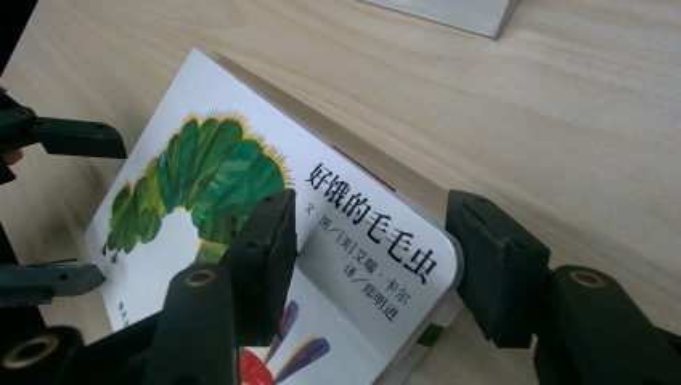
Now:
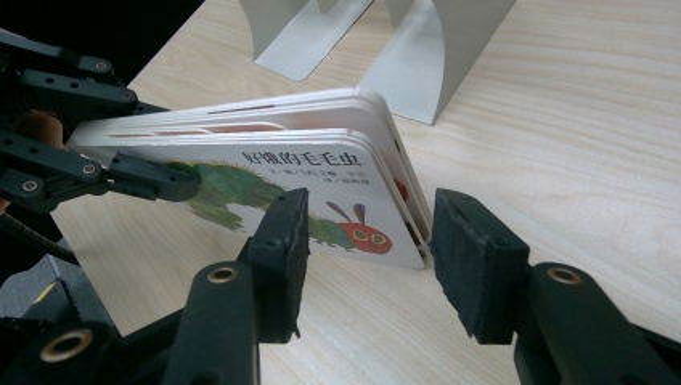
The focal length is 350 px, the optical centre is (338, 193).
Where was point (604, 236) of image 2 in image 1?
out of view
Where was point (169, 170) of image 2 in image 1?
moved
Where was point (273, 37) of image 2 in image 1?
out of view
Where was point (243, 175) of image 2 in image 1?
moved
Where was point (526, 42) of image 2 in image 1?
out of view
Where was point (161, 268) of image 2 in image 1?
hidden
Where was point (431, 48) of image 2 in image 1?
out of view
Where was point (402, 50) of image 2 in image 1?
out of view
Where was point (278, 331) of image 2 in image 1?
on the gripper
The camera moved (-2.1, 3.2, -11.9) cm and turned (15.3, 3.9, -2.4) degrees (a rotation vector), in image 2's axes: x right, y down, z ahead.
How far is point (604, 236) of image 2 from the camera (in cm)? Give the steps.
Same point in image 1: out of view, so can't triangulate
Estimated depth ~ 18.6 cm
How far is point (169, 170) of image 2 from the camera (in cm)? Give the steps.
Same point in image 1: it moved, so can't triangulate
Estimated depth ~ 18.0 cm
